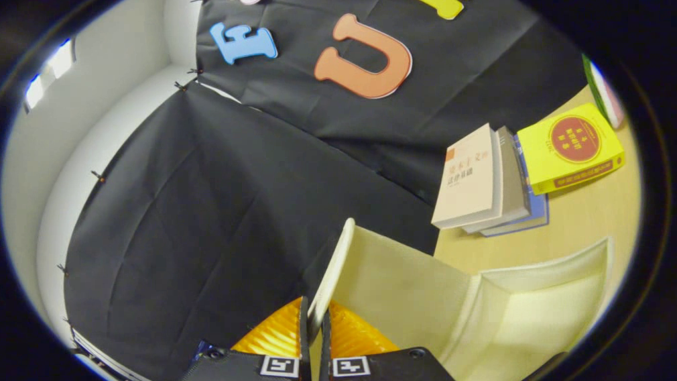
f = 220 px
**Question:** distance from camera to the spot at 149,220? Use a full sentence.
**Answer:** Measured from the camera, the spot at 149,220 is 70.5 cm away.

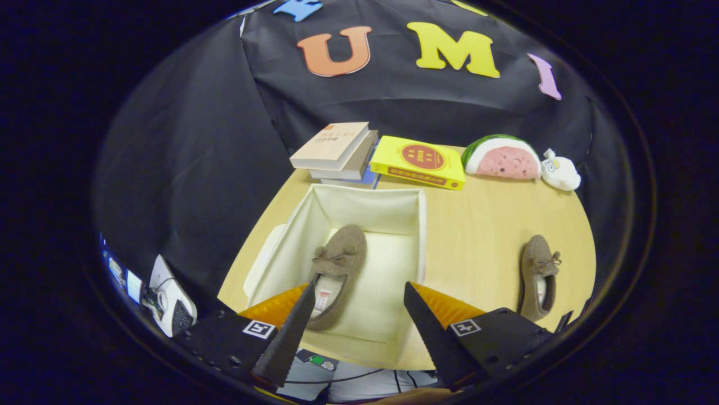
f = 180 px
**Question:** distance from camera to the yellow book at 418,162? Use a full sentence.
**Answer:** Measured from the camera, the yellow book at 418,162 is 48.1 cm away.

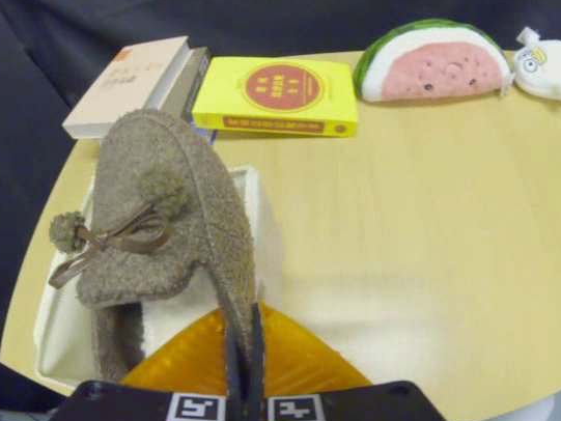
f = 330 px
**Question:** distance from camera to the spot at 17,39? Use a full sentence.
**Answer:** Measured from the camera, the spot at 17,39 is 59.5 cm away.

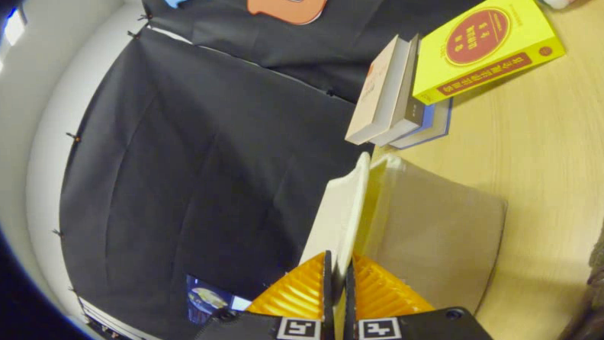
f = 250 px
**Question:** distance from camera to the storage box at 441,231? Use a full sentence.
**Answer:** Measured from the camera, the storage box at 441,231 is 15.7 cm away.

